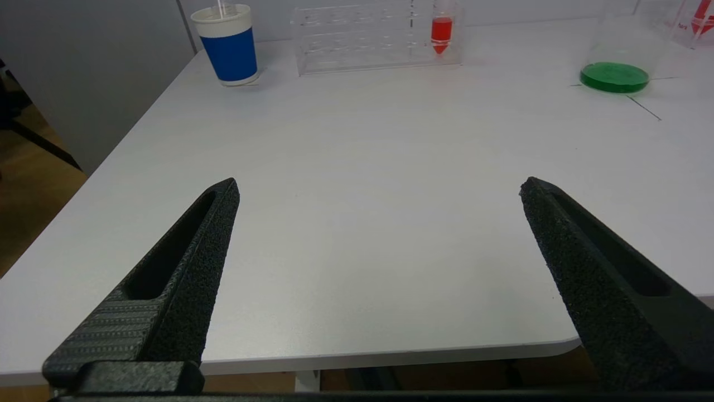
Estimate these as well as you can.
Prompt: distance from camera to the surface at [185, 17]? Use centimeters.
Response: 67.2 cm.

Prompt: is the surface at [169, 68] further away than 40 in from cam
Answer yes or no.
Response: No.

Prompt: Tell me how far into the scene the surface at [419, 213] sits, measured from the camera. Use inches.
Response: 11.8 in.

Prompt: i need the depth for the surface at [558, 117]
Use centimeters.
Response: 39.9 cm.

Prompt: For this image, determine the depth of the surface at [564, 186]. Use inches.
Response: 12.3 in.

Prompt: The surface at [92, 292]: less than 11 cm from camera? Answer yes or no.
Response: No.

